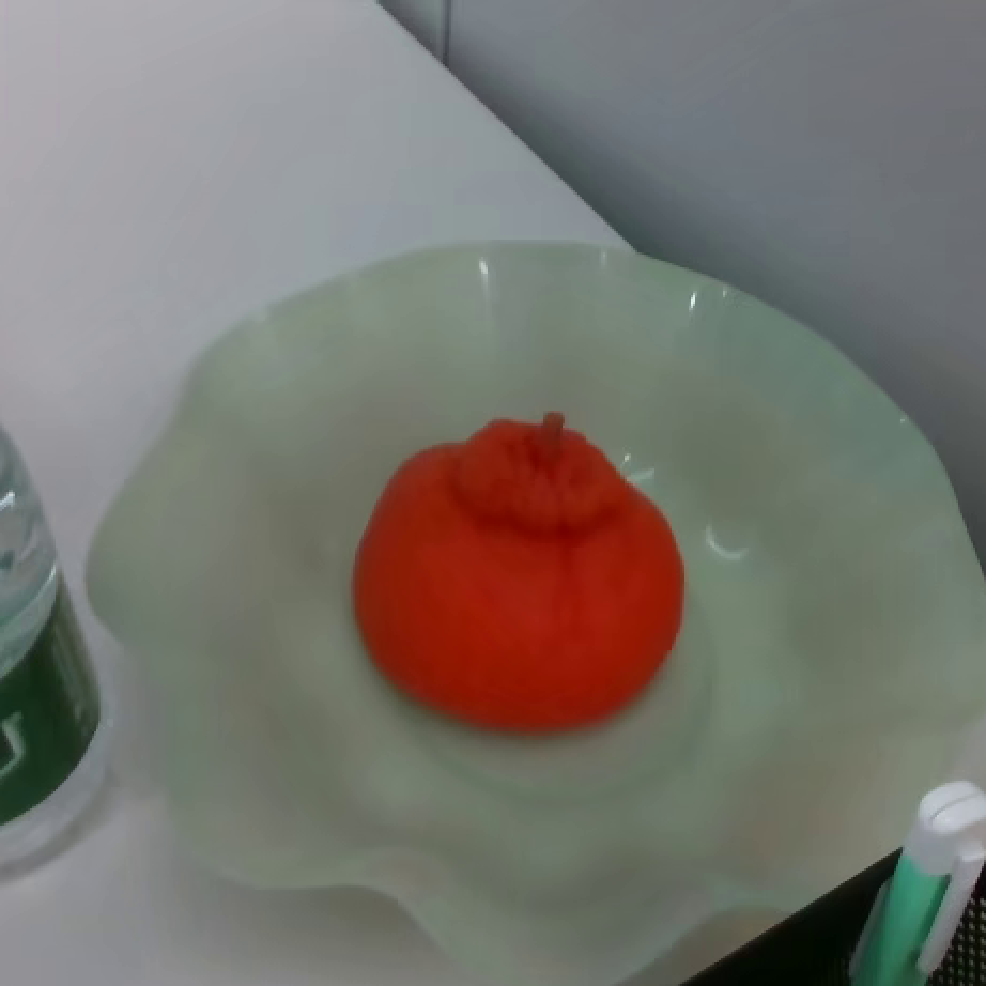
- check: width of the pale-green fruit plate < 50 cm? (yes/no)
- Yes.
- check: width of the orange < 4 cm? (yes/no)
- No.
- Which is further off, the bottle or the pale-green fruit plate? Use a full sentence.
- Comparing the pale-green fruit plate and the bottle, the more distant object is the pale-green fruit plate.
